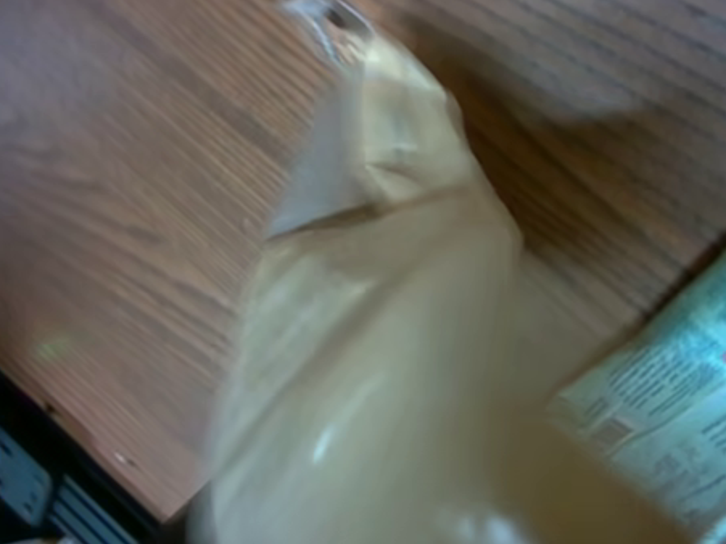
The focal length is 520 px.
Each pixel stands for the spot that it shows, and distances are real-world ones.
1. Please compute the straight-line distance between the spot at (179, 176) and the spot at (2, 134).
14.4 cm
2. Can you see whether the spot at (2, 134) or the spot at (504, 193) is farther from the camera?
the spot at (2, 134)
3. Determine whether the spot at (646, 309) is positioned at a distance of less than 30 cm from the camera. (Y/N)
Y
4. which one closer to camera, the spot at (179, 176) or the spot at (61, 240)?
the spot at (179, 176)
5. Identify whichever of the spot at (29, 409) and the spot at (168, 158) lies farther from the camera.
the spot at (29, 409)
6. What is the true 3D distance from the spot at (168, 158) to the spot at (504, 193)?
17.8 cm
